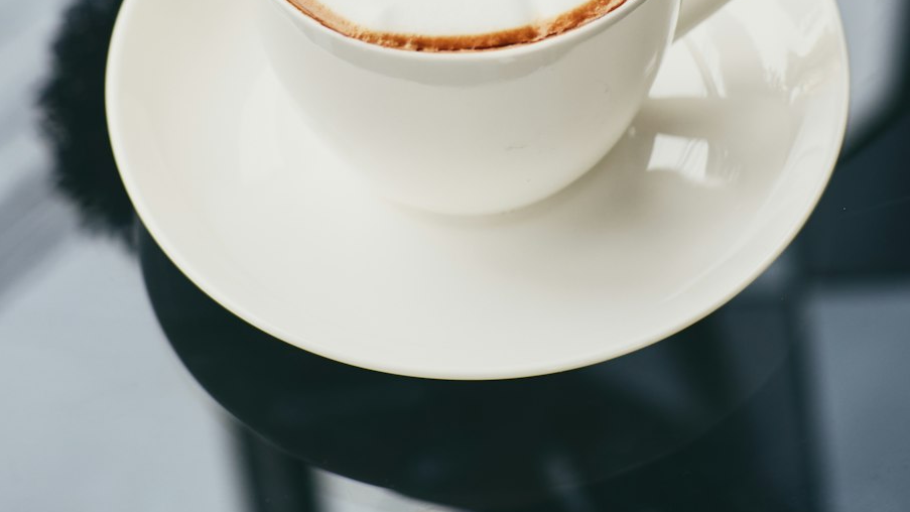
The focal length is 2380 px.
Could you estimate how far the white saucer is from the camera, in inches?
=> 19.8
